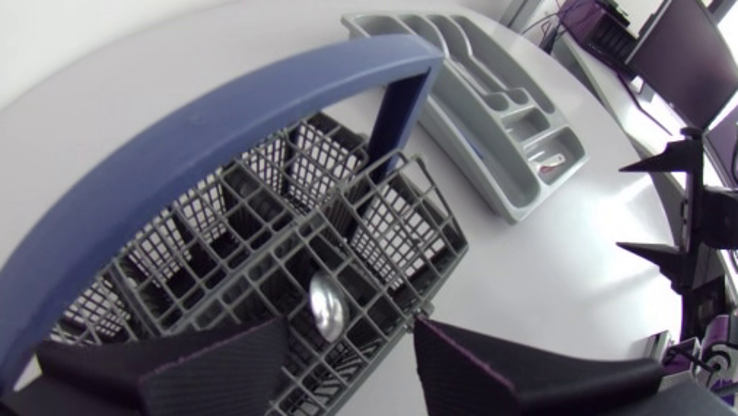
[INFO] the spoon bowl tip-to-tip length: 3.1 centimetres.
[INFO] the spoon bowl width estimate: 1.7 centimetres.
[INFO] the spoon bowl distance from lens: 14.0 centimetres.
